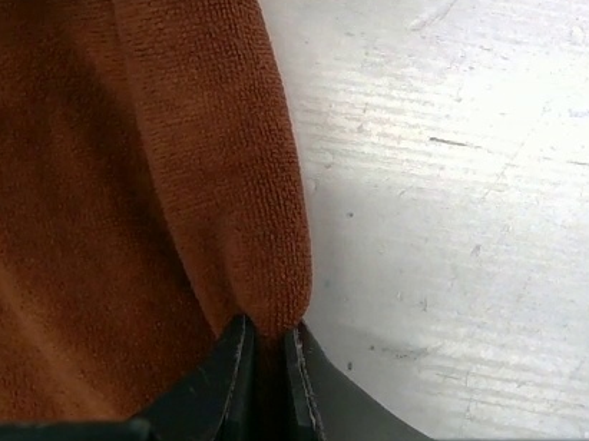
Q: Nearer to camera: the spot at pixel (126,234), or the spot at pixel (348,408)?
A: The spot at pixel (348,408)
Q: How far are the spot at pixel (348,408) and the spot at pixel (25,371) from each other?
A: 0.111 m
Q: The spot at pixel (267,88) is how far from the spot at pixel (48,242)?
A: 0.072 m
